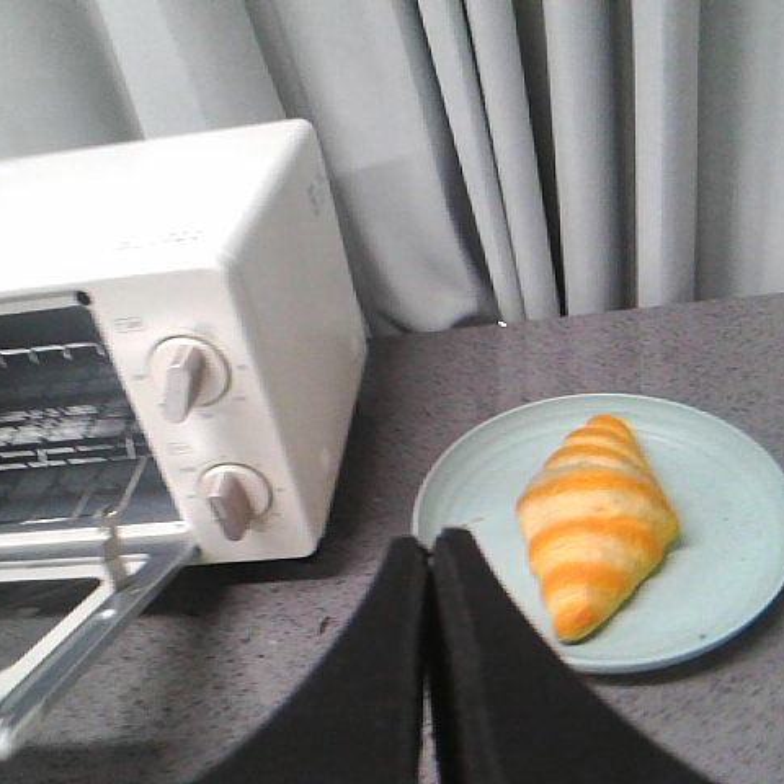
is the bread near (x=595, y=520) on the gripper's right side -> Yes
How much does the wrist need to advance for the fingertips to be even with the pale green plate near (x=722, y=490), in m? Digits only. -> 0.298
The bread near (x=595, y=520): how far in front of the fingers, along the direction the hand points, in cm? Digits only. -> 24.9
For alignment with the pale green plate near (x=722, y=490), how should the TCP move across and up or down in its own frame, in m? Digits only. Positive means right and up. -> [+0.166, -0.148]
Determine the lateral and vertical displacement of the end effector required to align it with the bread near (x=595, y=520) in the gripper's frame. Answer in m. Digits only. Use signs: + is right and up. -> [+0.083, -0.137]
